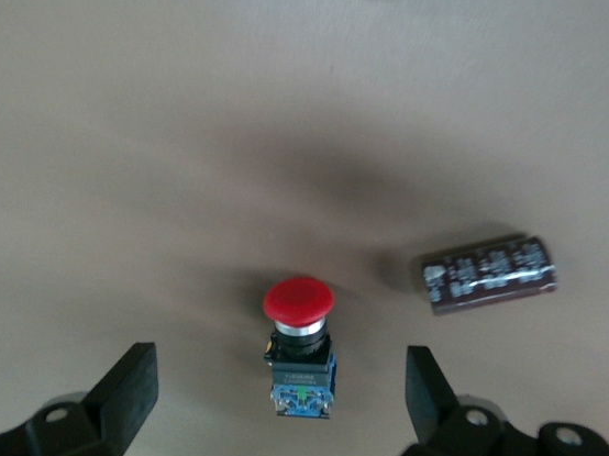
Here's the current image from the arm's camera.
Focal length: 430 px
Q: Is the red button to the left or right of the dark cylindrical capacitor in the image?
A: Left
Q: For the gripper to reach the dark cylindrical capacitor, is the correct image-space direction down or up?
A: Up
